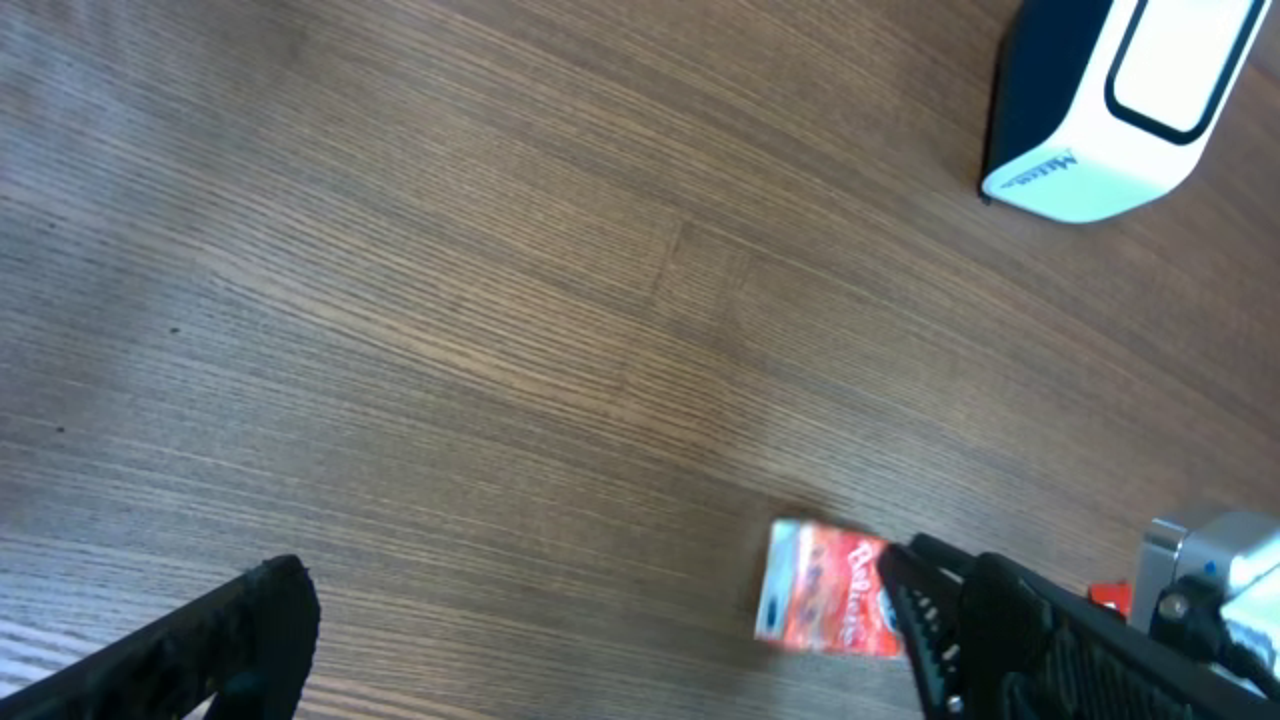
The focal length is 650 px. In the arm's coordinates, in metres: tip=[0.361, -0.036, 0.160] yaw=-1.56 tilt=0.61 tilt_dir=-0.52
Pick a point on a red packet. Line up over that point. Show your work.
Red packet: at (825, 613)
Spot straight below the gripper: (492, 469)
Gap right in the image ~ 0.147 m
Gap up in the image ~ -0.067 m
Image right, in the arm's axes = (cos(yaw), sin(yaw)) = (cos(-1.56), sin(-1.56)) = (0.011, -1.000)
Image up, in the arm's axes = (-sin(yaw), cos(yaw)) = (1.000, 0.011)
Move = gap right * image right + gap up * image up = 0.147 * (0.011, -1.000) + (-0.067) * (1.000, 0.011) = (-0.065, -0.148) m
New position = tip + move = (0.361, -0.036) + (-0.065, -0.148) = (0.296, -0.184) m
Length of the move = sqrt((-0.065)**2 + (-0.148)**2) = 0.162 m
Lined up to begin with (within 0.02 m)? 0.162 >= 0.02, so no
